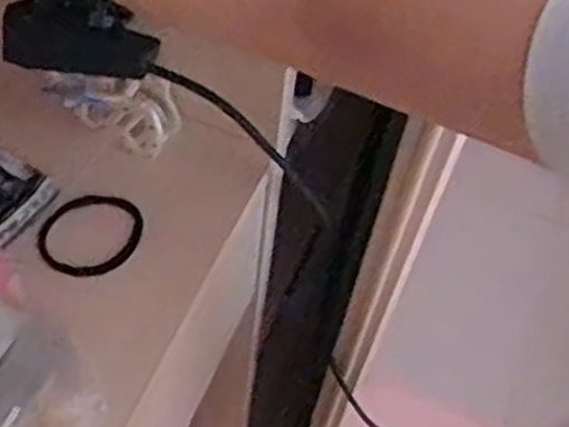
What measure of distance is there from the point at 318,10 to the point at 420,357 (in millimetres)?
453

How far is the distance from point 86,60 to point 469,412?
486mm

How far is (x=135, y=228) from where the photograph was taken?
0.45 meters

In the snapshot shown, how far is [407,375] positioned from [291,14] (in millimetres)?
463

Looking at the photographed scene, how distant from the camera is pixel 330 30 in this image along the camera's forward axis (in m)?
0.32

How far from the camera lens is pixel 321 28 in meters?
0.32

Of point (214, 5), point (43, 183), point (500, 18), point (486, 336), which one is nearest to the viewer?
point (500, 18)

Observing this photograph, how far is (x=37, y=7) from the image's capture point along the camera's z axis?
37.7 cm

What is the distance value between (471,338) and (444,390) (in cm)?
5.5

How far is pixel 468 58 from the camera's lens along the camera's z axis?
30.1cm

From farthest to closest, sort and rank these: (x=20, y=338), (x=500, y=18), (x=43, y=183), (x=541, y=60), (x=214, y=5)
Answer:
(x=43, y=183)
(x=20, y=338)
(x=214, y=5)
(x=500, y=18)
(x=541, y=60)

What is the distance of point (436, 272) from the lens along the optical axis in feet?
2.21

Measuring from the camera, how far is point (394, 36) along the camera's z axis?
310mm

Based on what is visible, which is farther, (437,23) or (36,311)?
(36,311)

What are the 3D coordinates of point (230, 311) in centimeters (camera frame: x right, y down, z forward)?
(-4.2, 7.5, 62.7)

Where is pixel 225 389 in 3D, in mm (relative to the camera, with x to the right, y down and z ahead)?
(-70, 209, 973)

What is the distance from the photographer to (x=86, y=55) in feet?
1.26

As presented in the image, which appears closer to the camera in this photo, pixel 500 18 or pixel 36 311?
pixel 500 18

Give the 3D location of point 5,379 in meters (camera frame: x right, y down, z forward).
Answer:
(-0.125, 0.074, 0.362)

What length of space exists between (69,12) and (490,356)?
1.535ft

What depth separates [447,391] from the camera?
712mm

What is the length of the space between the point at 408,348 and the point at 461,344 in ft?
0.15

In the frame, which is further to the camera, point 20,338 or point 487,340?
point 487,340
